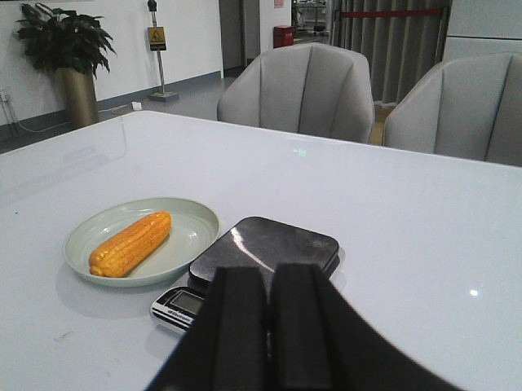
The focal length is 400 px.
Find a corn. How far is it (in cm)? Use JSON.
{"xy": [124, 250], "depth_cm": 47.4}
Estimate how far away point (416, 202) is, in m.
0.644
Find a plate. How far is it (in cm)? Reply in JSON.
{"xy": [194, 231], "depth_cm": 56.4}
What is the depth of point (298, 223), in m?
0.593
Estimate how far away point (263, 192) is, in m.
0.691
